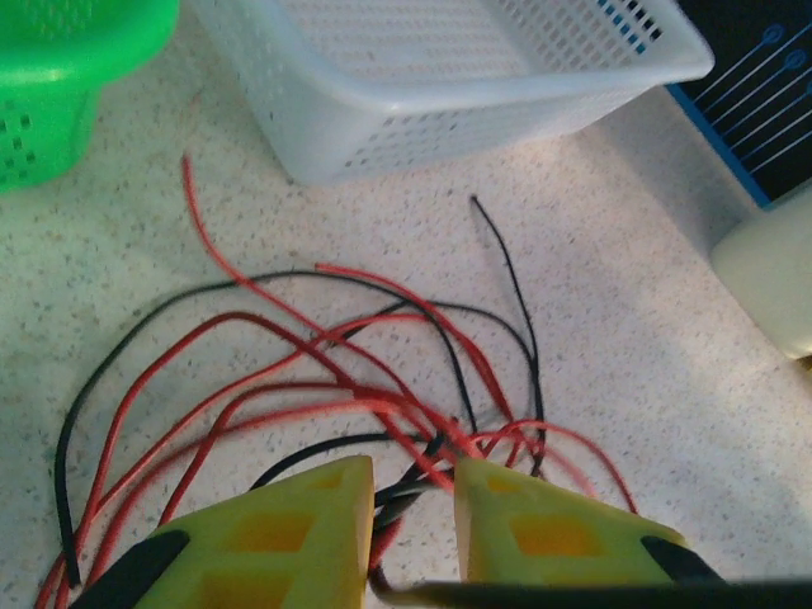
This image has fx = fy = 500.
[request] Once the photo is flipped top to bottom, which side of the frame holds the green basket at (64, 47), left or right? Format: JSON
[reply] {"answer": "left"}
[request] Which side of the green basket at (64, 47) do I nudge, left or right, so it ends up farther from the middle of the image? Format: JSON
[reply] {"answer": "right"}
